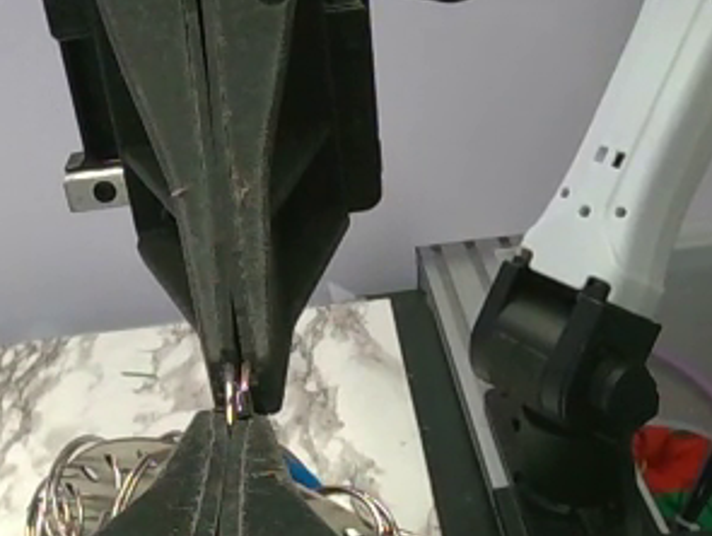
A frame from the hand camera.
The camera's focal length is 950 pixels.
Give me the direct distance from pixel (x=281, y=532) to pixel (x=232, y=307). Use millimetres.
About 78 mm apart.
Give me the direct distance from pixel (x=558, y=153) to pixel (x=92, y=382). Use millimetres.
About 423 mm apart.
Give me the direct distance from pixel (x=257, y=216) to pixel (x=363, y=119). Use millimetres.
About 60 mm apart.
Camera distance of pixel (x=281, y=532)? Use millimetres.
Somewhere near 94 mm.
